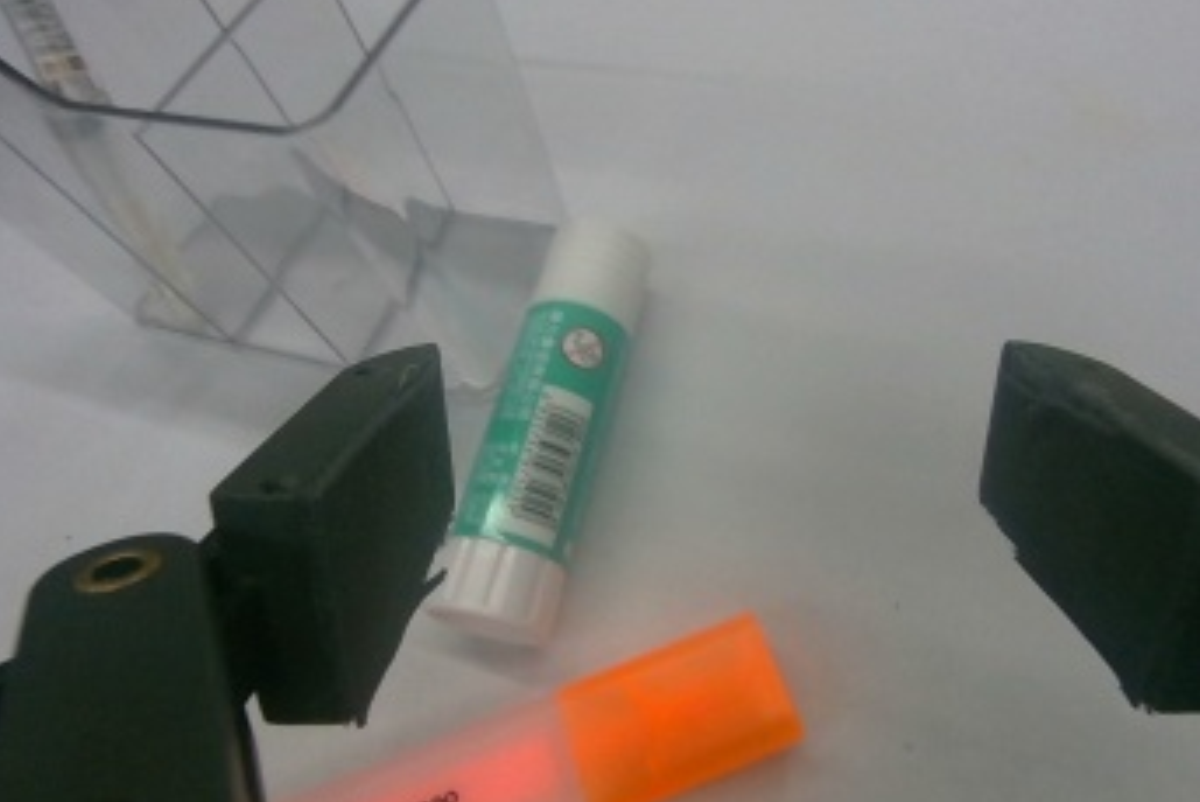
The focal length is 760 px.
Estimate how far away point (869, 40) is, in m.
0.24
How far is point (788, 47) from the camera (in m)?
0.25
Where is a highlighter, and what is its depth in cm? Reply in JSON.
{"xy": [624, 726], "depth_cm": 13.2}
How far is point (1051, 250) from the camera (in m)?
0.19
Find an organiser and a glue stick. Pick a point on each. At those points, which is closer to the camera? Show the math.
Organiser: at (253, 169), depth ≈ 12.8 cm
Glue stick: at (547, 436), depth ≈ 15.6 cm
Depths: 12.8 < 15.6
Closer to the camera: organiser
